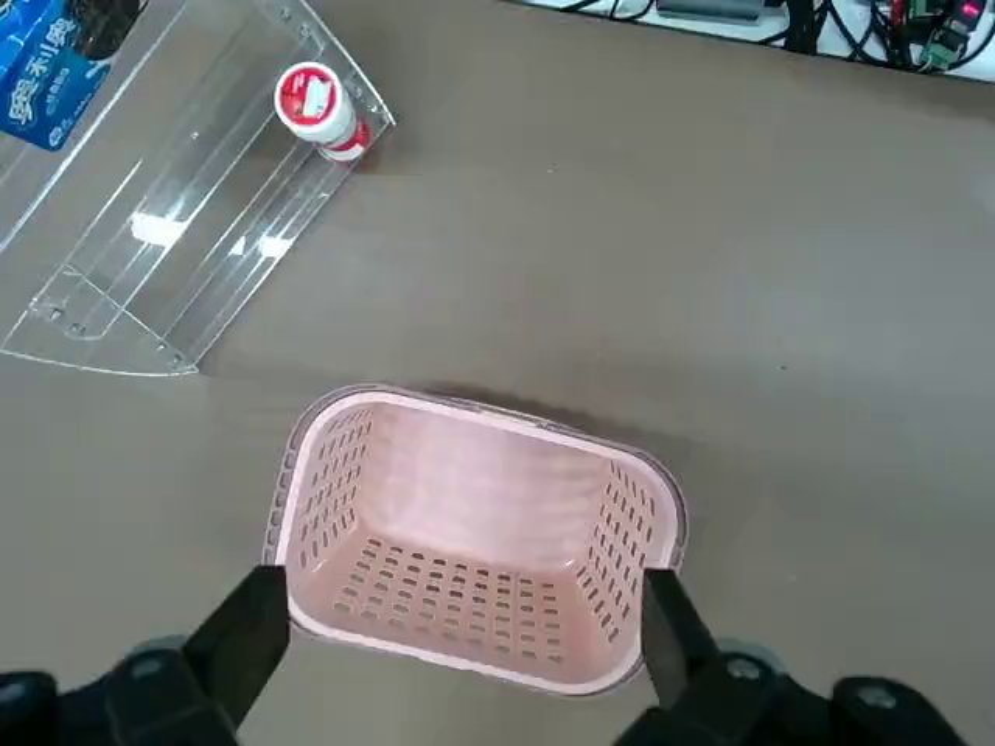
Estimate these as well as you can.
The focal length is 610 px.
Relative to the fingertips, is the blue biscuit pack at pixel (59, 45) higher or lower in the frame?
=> The blue biscuit pack at pixel (59, 45) is higher in the frame.
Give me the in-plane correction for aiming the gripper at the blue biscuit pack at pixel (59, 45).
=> Move the gripper 0.244 metres left and 0.215 metres up.
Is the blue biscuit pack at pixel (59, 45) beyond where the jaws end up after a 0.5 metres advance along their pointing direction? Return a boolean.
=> false
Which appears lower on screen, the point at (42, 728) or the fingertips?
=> The point at (42, 728) is lower in the photo.
